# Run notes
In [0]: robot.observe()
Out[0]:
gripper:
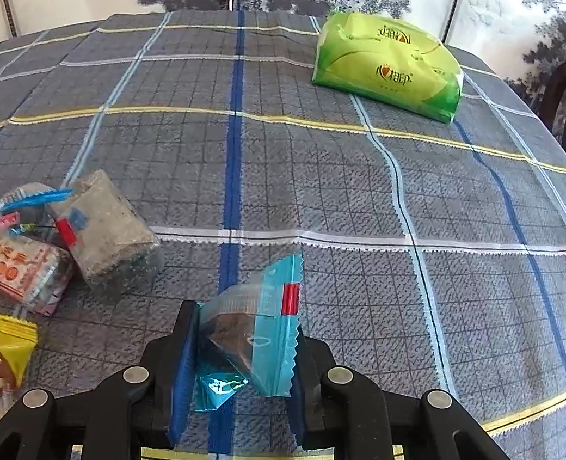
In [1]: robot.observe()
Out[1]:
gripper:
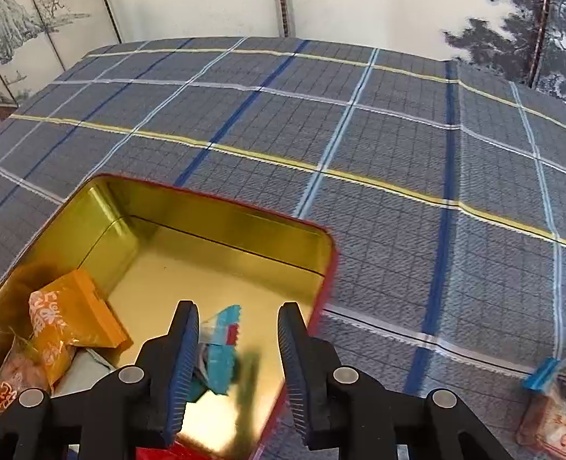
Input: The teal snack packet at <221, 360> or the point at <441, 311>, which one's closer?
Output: teal snack packet at <221, 360>
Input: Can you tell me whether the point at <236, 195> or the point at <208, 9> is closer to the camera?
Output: point at <236, 195>
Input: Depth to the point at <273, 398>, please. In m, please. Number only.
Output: 0.160
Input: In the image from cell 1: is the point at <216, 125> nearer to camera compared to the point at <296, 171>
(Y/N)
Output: N
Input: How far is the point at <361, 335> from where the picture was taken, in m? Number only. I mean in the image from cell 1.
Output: 0.179
